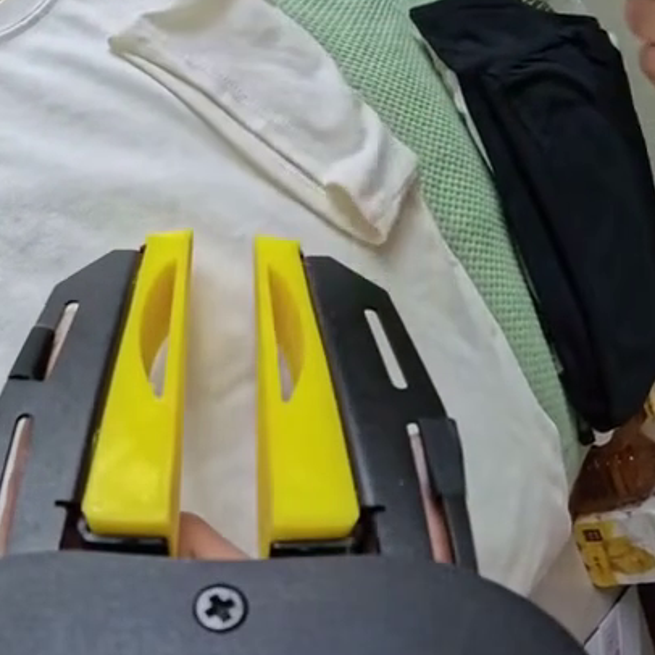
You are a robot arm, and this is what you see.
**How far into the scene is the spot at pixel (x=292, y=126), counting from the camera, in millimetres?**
Approximately 247 mm

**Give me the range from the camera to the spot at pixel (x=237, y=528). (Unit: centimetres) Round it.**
Approximately 17 cm

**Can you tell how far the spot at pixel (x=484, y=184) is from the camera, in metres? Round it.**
Approximately 0.38 m

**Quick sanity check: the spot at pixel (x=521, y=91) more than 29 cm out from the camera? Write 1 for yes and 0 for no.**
1

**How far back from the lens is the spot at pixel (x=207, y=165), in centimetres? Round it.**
Approximately 21 cm

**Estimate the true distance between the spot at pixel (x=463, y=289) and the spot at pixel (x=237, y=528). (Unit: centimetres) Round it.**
Approximately 20 cm

